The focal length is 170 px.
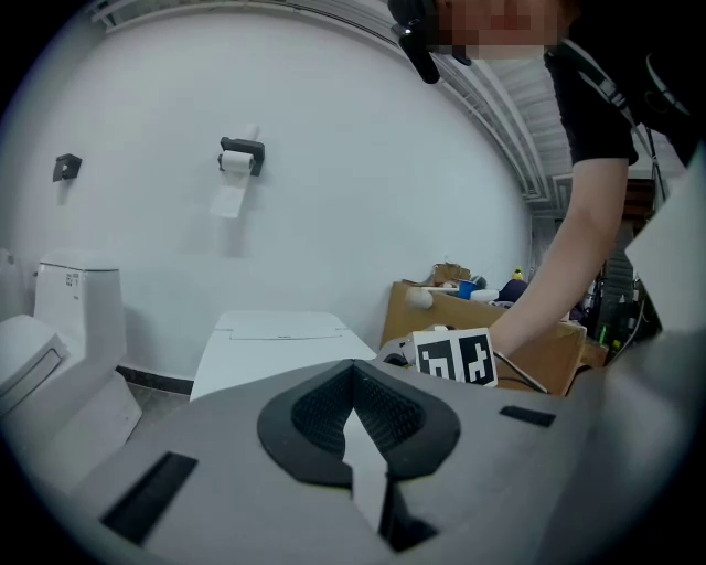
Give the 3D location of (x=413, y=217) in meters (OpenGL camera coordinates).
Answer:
(0.337, 0.354, -0.875)

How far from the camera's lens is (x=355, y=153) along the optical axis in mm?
680

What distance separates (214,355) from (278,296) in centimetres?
40.6

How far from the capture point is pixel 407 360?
21.6 cm

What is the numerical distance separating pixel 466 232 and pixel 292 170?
1241 millimetres

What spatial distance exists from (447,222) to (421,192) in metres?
0.292

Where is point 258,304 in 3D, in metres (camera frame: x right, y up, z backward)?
(-0.383, -0.095, -0.621)

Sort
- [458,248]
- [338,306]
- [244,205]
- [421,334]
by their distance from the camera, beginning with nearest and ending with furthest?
1. [421,334]
2. [244,205]
3. [338,306]
4. [458,248]

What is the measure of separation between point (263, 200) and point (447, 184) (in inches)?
44.40

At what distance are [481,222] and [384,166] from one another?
107.9cm

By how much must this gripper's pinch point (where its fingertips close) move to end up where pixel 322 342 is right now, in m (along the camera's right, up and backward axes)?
(-0.088, -0.111, -0.311)

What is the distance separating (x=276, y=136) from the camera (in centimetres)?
52.8

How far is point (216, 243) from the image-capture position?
51.9 centimetres

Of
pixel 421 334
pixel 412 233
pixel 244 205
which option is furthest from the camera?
pixel 412 233

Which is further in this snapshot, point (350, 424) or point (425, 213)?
point (425, 213)

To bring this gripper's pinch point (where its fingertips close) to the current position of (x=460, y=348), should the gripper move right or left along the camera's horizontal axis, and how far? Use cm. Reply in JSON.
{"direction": "right", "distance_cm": 9.0}

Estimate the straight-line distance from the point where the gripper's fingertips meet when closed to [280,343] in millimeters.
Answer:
331

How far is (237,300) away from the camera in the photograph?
58.3 centimetres

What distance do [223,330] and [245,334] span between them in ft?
0.201

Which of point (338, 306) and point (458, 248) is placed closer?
point (338, 306)

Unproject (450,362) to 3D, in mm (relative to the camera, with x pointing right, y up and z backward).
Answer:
(87, -74, -128)

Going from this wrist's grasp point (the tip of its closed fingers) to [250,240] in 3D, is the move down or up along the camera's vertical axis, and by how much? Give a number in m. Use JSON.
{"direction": "up", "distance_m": 0.210}

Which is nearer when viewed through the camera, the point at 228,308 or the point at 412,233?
the point at 228,308

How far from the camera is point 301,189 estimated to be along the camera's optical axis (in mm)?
618

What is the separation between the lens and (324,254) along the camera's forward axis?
2.310 ft

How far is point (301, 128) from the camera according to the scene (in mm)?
560

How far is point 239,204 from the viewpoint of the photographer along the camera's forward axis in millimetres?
492
